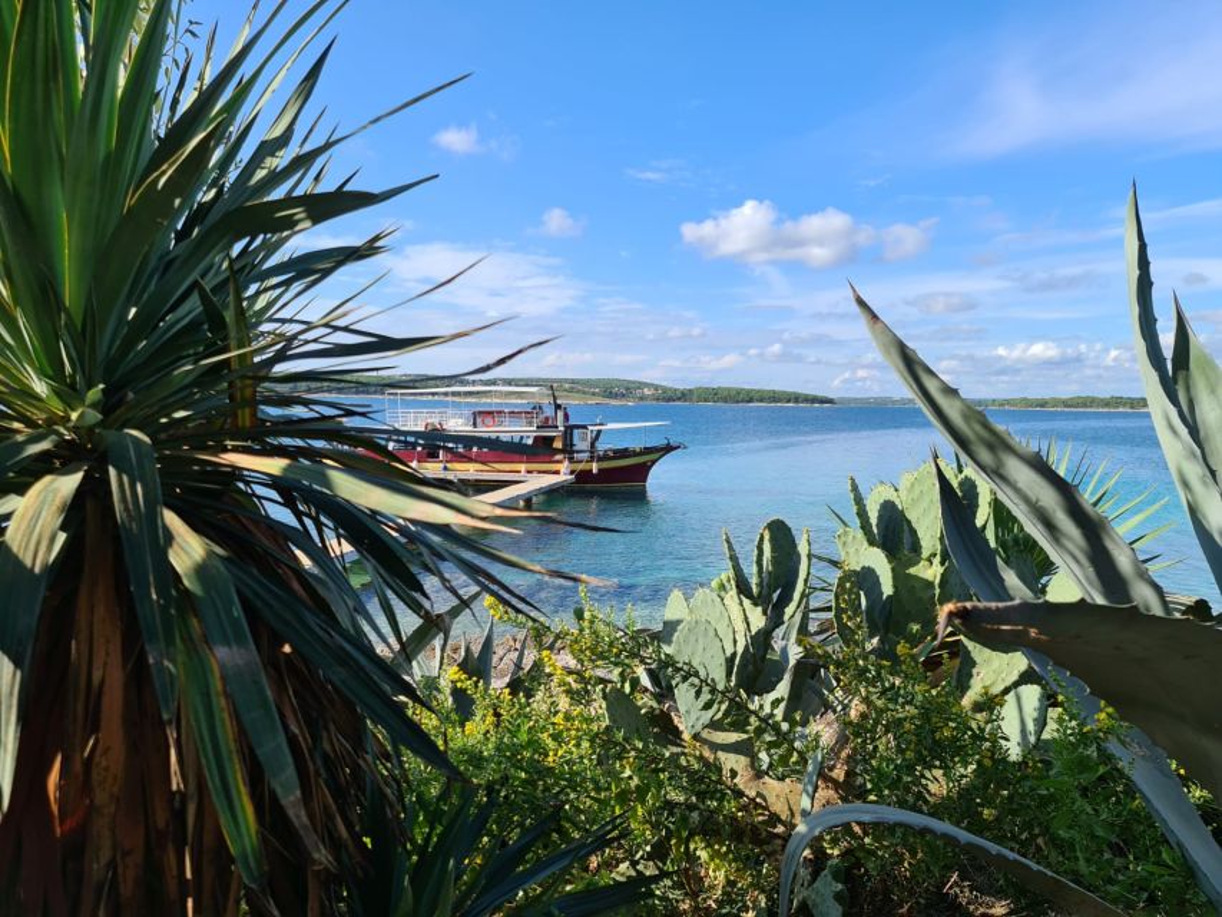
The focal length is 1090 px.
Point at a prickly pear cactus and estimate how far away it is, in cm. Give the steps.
Location: (747, 634)
Endpoints: (695, 734), (790, 530)
Span in pixels = sqrt((790 - 695)**2 + (734 - 530)**2) = 225 px
Real span ~ 85.0 cm
Depth = focal length * real span / span in pixels = 1090 * 85.0 / 225 = 411.8 cm
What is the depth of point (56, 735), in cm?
322.3
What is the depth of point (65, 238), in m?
3.296
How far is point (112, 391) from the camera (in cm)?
332.7
